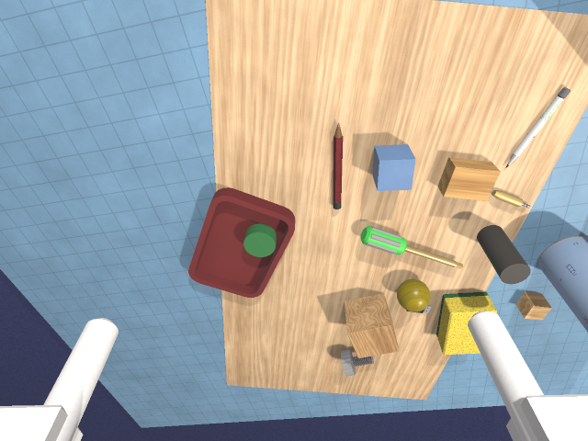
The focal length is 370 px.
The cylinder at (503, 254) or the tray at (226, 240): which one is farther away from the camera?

The tray

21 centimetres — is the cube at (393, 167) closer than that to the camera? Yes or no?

No

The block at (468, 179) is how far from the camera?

381 millimetres

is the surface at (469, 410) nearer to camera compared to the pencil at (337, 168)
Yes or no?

No

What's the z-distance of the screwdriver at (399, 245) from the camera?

436 millimetres

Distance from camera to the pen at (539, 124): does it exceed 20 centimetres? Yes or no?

Yes

